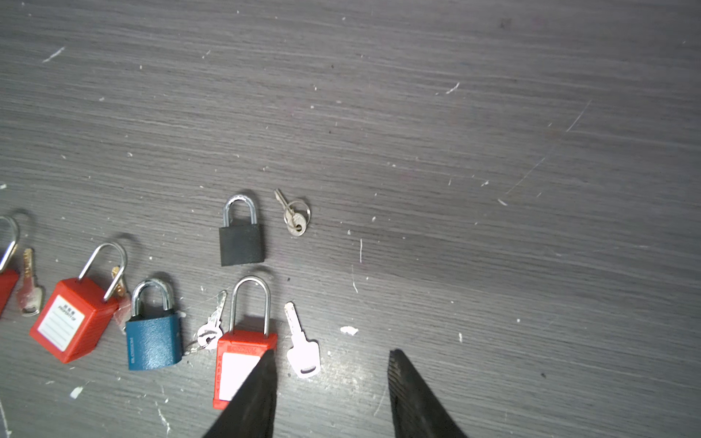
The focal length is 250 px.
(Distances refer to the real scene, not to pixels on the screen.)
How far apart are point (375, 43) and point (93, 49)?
24.5cm

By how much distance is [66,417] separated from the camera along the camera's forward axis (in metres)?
0.20

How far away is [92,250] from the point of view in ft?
0.68

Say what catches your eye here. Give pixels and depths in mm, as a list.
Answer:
- black lock (241,243): 185 mm

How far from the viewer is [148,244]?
0.663ft

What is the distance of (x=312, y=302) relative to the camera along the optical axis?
7.47 inches

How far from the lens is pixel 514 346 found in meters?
0.18

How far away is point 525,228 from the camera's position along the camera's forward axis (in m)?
0.18

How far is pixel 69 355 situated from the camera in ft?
0.60

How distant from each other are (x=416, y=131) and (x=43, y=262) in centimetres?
32.7

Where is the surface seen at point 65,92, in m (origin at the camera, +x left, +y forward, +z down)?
(0.236, 0.214, -0.107)

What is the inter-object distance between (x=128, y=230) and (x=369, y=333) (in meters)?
0.21

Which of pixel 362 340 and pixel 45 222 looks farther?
pixel 45 222

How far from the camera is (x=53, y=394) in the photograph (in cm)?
20.3

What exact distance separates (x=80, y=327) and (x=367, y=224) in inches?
8.92

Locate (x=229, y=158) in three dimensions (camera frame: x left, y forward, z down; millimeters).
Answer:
(86, 201, -48)

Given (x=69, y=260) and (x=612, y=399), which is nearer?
(x=612, y=399)
